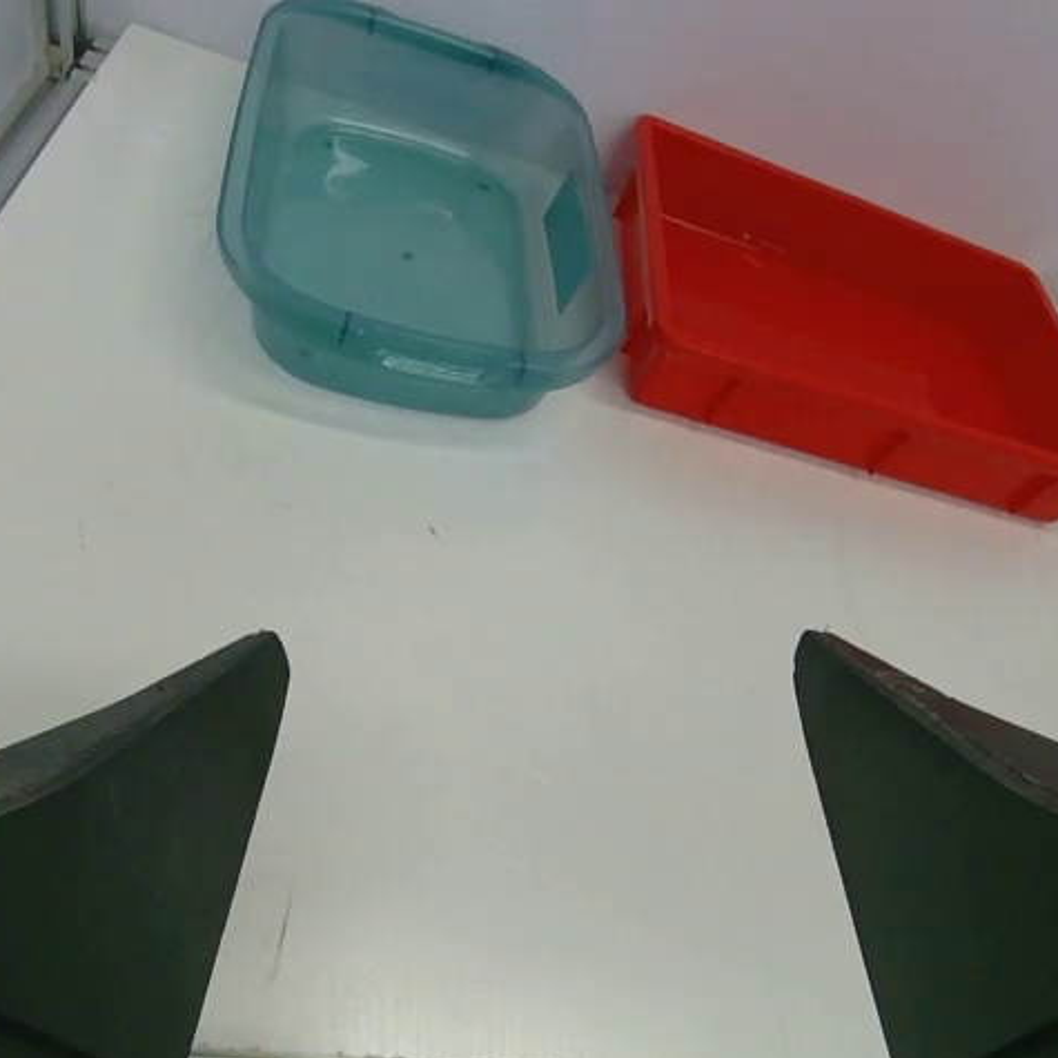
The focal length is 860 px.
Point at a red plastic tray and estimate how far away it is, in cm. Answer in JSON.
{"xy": [811, 321], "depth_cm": 76.4}
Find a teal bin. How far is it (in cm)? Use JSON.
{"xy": [415, 221], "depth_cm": 67.4}
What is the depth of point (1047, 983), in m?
0.071
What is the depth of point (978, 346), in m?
0.835
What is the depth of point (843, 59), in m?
0.683
